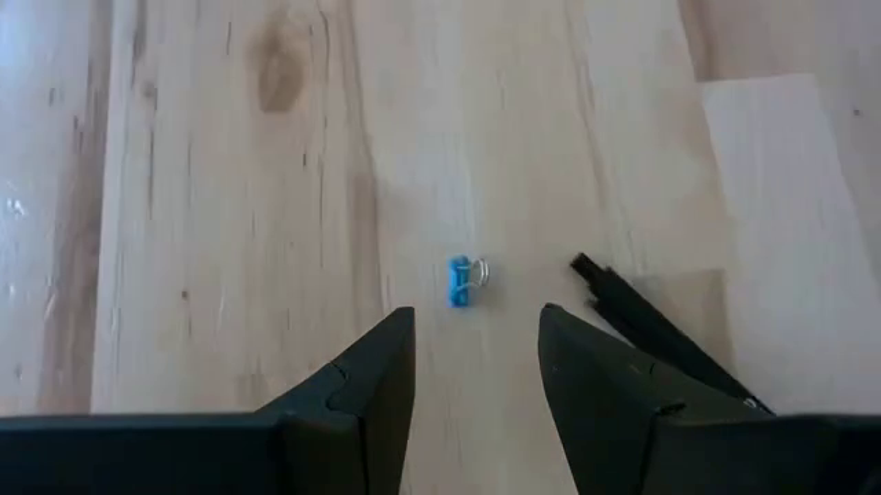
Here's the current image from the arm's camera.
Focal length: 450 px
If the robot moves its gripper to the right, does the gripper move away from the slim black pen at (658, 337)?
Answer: No
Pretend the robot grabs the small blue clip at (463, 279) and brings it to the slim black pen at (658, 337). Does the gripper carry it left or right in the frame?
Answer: Right
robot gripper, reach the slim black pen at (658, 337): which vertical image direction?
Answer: Down
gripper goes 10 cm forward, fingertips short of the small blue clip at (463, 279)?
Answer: No
